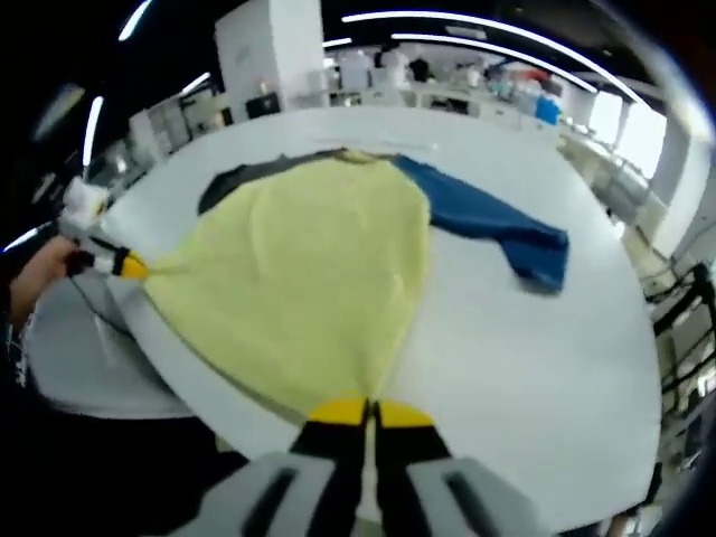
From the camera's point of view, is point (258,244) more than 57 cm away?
No
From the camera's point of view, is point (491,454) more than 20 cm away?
No
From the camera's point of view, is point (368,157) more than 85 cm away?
No
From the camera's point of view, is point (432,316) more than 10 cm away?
Yes
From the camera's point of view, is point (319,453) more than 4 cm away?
Yes
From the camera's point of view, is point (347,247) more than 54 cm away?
No
